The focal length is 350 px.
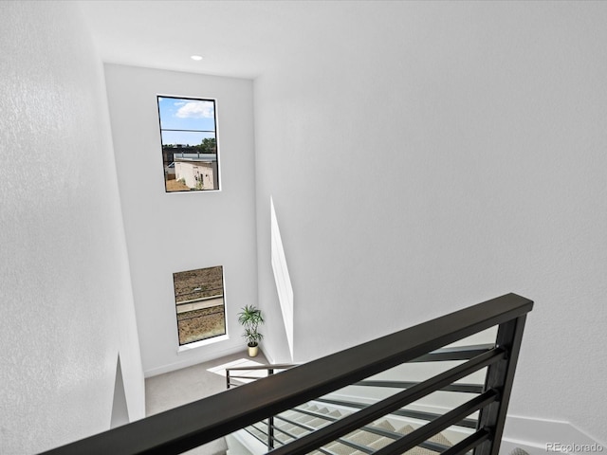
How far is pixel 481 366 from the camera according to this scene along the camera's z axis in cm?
73

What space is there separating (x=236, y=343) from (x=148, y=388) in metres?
1.52

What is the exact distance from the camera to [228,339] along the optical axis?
6.07 meters

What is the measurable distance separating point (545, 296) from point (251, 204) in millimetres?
4739

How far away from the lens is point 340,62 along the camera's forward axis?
2.92 metres

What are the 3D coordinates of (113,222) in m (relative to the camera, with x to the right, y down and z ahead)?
(-1.89, -0.05, 3.43)

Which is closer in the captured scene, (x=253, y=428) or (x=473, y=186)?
(x=473, y=186)

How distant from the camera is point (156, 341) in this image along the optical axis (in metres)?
5.52

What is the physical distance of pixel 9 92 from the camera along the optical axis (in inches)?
38.5

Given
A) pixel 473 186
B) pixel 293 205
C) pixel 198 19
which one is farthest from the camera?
pixel 293 205

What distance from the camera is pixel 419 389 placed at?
65cm

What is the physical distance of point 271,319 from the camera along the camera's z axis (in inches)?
217

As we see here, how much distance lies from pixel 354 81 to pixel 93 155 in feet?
6.79

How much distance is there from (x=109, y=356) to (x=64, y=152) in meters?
1.32

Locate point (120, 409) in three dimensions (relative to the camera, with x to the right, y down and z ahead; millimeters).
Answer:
(-1462, 1462, 2764)

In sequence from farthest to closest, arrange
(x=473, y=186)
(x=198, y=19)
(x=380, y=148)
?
(x=198, y=19)
(x=380, y=148)
(x=473, y=186)

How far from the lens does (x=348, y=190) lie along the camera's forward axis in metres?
2.99

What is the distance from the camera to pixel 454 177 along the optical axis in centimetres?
196

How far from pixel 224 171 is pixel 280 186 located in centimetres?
136

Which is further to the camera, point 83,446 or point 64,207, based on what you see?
point 64,207

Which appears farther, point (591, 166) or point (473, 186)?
point (473, 186)

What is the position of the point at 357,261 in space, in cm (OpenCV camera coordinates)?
(46, 29, 297)

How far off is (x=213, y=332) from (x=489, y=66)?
5687 mm
